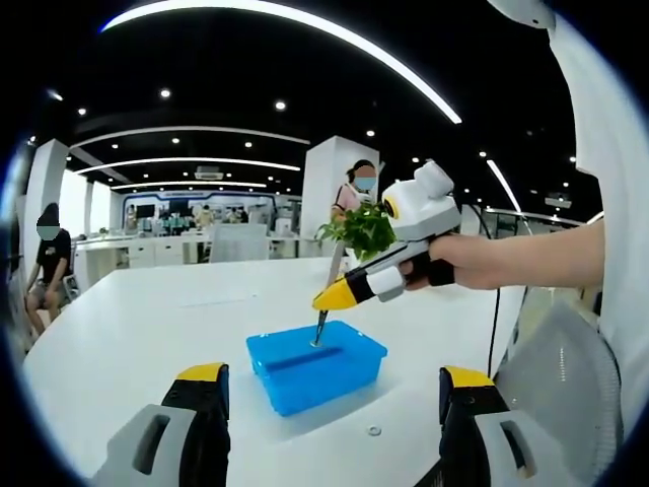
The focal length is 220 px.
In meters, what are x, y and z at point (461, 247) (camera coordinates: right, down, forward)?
(0.126, -0.017, 0.188)

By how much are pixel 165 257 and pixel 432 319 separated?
8.553 feet

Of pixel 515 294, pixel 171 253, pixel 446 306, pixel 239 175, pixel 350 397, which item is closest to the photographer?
pixel 350 397

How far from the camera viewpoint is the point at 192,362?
0.849ft

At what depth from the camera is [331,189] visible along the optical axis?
307.7 centimetres

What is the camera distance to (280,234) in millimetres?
3602

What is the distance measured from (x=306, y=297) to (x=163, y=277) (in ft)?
1.971

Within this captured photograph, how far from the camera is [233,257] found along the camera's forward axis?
156.1cm

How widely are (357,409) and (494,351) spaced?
32.5 centimetres

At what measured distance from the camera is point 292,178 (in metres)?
4.937

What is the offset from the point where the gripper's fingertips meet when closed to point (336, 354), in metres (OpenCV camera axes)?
(-0.003, 0.097, 0.230)

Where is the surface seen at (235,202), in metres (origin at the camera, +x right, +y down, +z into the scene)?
(-2.433, -1.499, 4.640)

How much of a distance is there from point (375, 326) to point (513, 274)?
0.348 meters

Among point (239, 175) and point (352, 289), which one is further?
point (239, 175)

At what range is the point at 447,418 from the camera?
2.49 inches

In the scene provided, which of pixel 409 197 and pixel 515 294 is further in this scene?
pixel 515 294

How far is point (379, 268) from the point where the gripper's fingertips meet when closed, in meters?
0.109

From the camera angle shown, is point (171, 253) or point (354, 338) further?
point (171, 253)

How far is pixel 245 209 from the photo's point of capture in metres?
4.749

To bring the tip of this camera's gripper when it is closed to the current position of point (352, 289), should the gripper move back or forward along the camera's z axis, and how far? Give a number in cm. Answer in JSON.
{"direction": "forward", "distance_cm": 9.5}

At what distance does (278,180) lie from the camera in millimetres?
4877

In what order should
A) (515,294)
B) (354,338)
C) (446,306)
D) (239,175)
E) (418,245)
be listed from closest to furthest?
(418,245)
(354,338)
(446,306)
(515,294)
(239,175)

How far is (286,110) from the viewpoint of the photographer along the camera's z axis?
8.199 feet

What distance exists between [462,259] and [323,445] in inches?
9.51

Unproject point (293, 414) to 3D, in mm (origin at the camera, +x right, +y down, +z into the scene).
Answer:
(-50, 179, 206)

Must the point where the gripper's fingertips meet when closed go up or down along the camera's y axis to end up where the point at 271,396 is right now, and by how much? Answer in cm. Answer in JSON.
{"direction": "down", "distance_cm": 8.8}

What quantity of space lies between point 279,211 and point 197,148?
8.325ft
